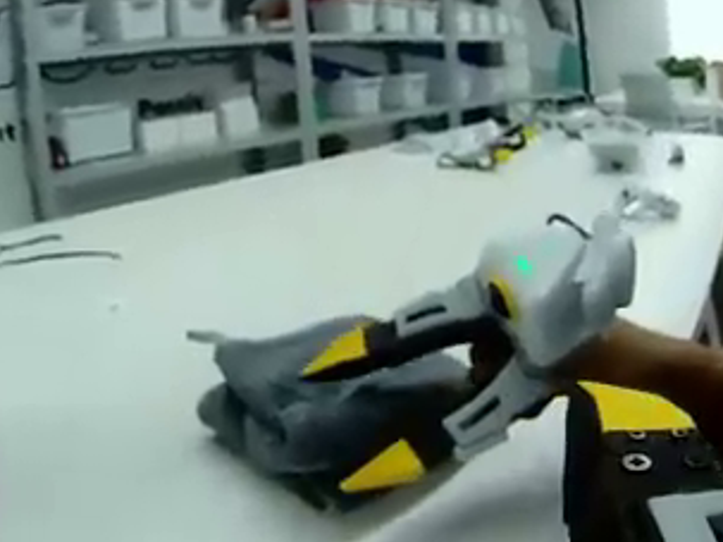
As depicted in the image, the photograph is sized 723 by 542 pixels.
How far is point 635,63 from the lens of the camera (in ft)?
16.93

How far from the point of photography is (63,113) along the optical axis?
206.1 centimetres

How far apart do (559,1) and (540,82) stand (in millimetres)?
3720

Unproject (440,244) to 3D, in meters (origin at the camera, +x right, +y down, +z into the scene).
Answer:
(0.125, -0.039, 0.804)

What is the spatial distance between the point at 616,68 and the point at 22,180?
6233mm

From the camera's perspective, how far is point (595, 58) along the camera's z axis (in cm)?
552.5

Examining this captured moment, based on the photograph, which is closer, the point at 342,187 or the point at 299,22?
the point at 342,187

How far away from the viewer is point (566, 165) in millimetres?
1271

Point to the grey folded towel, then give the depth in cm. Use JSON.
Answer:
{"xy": [325, 409], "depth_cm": 31.8}

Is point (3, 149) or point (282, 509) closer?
point (282, 509)

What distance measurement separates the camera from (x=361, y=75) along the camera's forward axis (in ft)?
12.71

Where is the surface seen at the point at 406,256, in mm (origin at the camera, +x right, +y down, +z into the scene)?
(69, -21, 769)

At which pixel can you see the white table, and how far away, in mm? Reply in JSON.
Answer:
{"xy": [122, 318], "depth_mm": 596}

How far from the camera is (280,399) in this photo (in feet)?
1.13

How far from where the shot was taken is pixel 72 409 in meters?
0.42

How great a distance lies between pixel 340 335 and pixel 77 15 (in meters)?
2.29

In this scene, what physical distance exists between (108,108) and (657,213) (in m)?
2.39

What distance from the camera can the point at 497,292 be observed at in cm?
26.0

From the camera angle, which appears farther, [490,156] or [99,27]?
[99,27]
